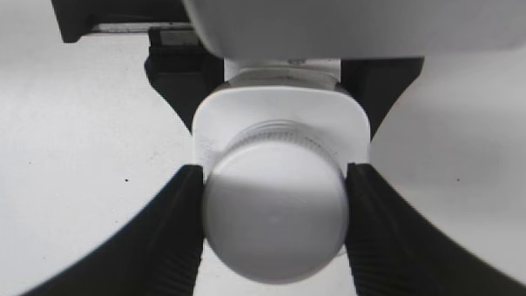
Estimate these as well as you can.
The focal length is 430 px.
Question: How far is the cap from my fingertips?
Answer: ~1.8 cm.

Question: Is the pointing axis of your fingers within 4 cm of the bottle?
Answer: Yes.

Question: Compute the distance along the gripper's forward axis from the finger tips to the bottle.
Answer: ~1.6 cm.

